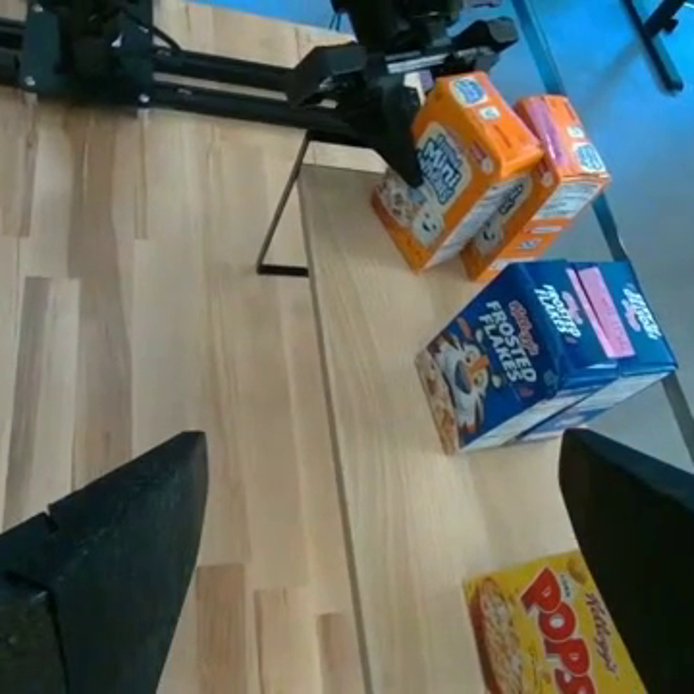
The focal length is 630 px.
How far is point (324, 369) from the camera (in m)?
0.417
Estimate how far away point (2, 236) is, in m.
0.539
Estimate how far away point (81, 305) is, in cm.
53.5
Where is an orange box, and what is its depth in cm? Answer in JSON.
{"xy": [480, 151], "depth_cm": 38.3}
